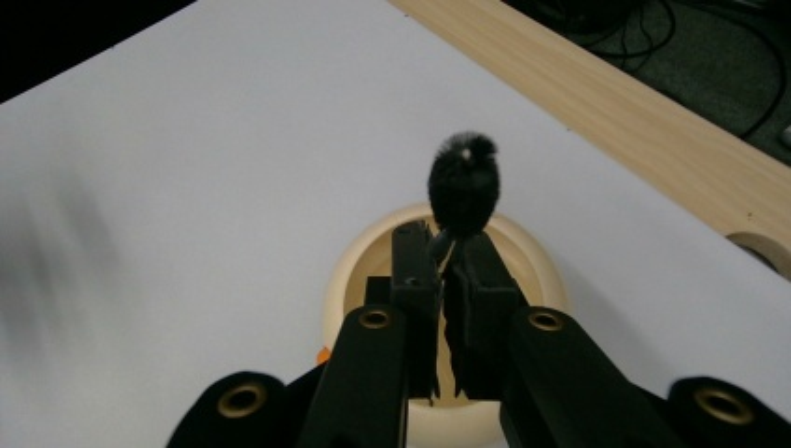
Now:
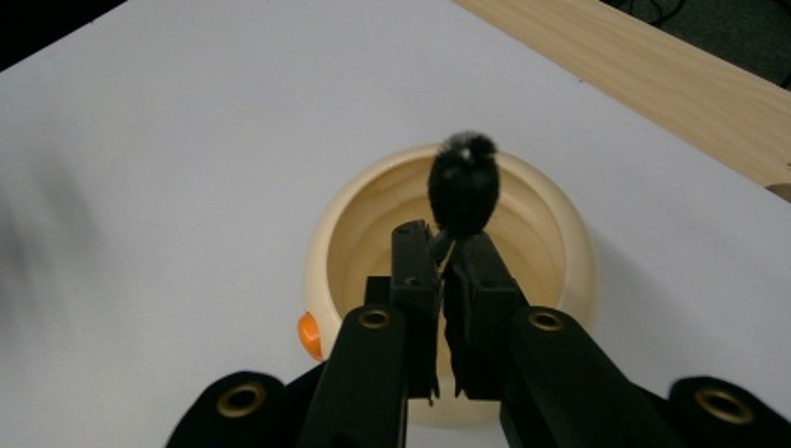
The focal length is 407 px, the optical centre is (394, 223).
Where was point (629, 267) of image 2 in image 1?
[604, 306]
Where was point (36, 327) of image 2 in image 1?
[58, 341]
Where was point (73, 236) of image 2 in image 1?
[94, 255]
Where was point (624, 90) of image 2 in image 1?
[606, 138]
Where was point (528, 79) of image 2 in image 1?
[520, 126]
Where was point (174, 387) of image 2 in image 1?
[189, 402]
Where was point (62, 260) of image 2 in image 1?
[83, 278]
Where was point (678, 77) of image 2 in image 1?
[655, 128]
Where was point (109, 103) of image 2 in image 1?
[128, 128]
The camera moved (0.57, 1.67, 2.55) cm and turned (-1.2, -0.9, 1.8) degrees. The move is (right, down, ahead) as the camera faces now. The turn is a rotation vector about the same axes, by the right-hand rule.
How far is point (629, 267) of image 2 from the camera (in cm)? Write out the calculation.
Match in image 1: (604, 306)
Lens distortion: small
Without the rotation = (604, 306) rotated by (1.2, 0.9, -1.8) degrees = (614, 291)
Parallax in y = 291 - 267 = 24 px
Pixels from centre = 291 - 223 = 68 px
Depth = (focal length * move down - pixels from centre * move ahead) / parallax = (407 * 1.67 - 68 * 2.55) / 24 = (679.69 - 173.4) / 24 = 506.29 / 24 = 21.1 cm
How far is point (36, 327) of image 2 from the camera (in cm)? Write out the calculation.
Match in image 1: (58, 341)
Lens distortion: small
Without the rotation = (58, 341) rotated by (1.2, 0.9, -1.8) degrees = (74, 341)
Parallax in x = 74 - 36 = 38 px
Pixels from centre = 74 - 394 = -320 px
Depth = (focal length * move right - pixels from centre * move ahead) / parallax = (407 * 0.57 - (-320) * 2.55) / 38 = (231.99 - (-816)) / 38 = 1047.99 / 38 = 27.6 cm
